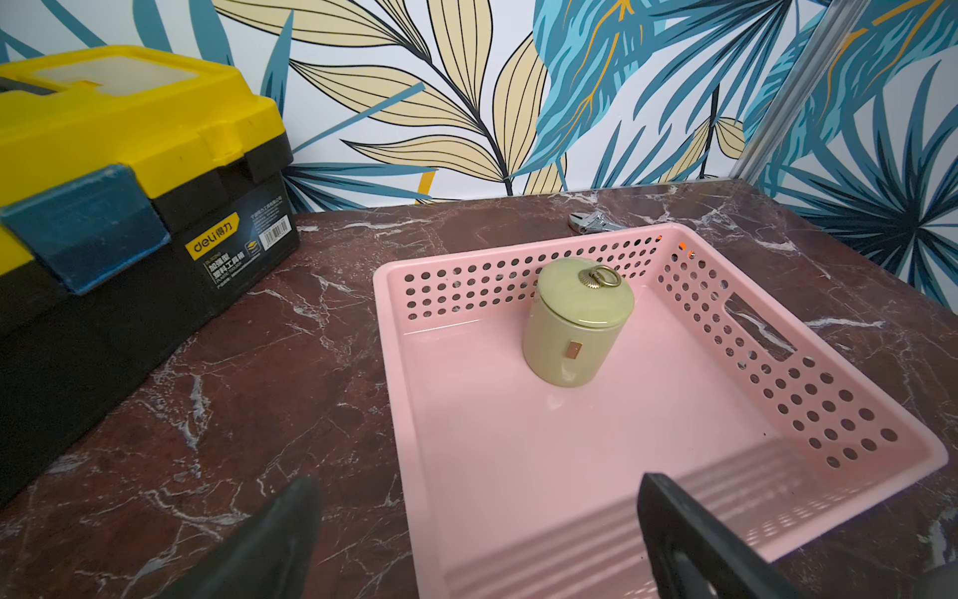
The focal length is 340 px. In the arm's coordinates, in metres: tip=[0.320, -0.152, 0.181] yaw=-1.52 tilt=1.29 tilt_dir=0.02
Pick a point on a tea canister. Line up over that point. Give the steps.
Tea canister: pixel (584, 304)
Spot straight below the gripper: (446, 595)
Gap right in the picture ≈ 0.092 m
Gap up in the picture ≈ 0.155 m
Picture right, in the arm's axes = (cos(yaw), sin(yaw)) = (cos(-1.52), sin(-1.52)) = (0.051, -0.999)
Picture up, in the arm's axes = (-sin(yaw), cos(yaw)) = (0.999, 0.051)
Move = gap right × picture right + gap up × picture up = 0.092 × (0.051, -0.999) + 0.155 × (0.999, 0.051) = (0.160, -0.084) m
Target = tip + move = (0.320, -0.152) + (0.160, -0.084) = (0.480, -0.236) m
Length of the move = √(0.160² + (-0.084)²) = 0.181 m
Lined up before moving (within 0.02 m)? 0.181 ≥ 0.02, so no
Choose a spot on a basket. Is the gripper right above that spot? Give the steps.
Basket: pixel (723, 400)
Spot straight below the gripper: (446, 595)
Gap right in the picture ≈ 0.256 m
Gap up in the picture ≈ 0.138 m
Picture right, in the arm's axes = (cos(yaw), sin(yaw)) = (cos(-1.52), sin(-1.52)) = (0.051, -0.999)
Picture up, in the arm's axes = (-sin(yaw), cos(yaw)) = (0.999, 0.051)
Move = gap right × picture right + gap up × picture up = 0.256 × (0.051, -0.999) + 0.138 × (0.999, 0.051) = (0.151, -0.249) m
Target = tip + move = (0.320, -0.152) + (0.151, -0.249) = (0.471, -0.401) m
Length of the move = √(0.151² + (-0.249)²) = 0.291 m
Lined up (within 0.02 m)? 0.291 ≥ 0.02, so no
